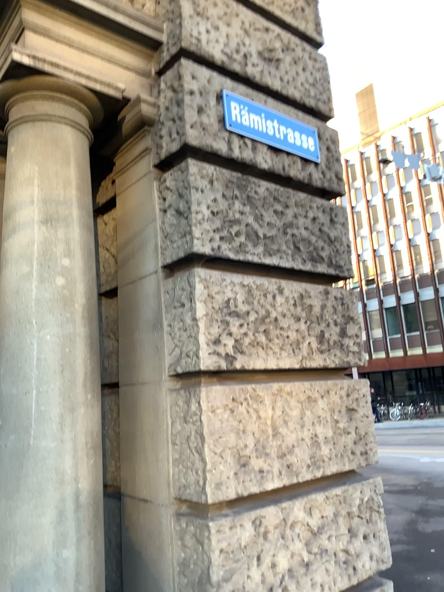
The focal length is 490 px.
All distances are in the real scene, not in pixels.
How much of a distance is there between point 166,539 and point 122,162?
183 cm

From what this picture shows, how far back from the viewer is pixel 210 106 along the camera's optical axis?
2348 millimetres

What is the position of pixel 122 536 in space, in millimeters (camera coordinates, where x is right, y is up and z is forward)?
(-484, -1214, 2410)

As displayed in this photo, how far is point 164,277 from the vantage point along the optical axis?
7.41 feet

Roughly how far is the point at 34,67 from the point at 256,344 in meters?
1.54

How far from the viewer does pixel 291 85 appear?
9.21ft

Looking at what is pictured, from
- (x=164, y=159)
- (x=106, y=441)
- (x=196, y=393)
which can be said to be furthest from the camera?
(x=106, y=441)

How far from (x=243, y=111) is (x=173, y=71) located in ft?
1.27

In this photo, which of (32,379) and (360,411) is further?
(360,411)

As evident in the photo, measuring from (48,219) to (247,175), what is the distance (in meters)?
0.98

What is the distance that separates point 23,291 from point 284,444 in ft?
4.26

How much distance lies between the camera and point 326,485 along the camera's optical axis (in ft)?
7.81

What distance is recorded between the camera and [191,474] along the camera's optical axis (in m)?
1.98

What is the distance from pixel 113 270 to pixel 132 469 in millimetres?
995

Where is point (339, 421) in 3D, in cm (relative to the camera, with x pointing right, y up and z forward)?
(60, -67, 249)

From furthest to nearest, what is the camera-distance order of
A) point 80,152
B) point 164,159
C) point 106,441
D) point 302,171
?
point 302,171
point 106,441
point 164,159
point 80,152

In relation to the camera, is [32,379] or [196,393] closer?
[32,379]

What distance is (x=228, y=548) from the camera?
1.92 metres

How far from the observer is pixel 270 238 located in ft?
7.97

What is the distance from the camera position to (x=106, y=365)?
2.47m

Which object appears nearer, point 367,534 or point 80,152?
point 80,152

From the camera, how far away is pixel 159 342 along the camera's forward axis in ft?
7.21

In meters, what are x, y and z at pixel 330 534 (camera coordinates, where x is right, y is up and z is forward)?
(0.51, -1.13, 2.28)
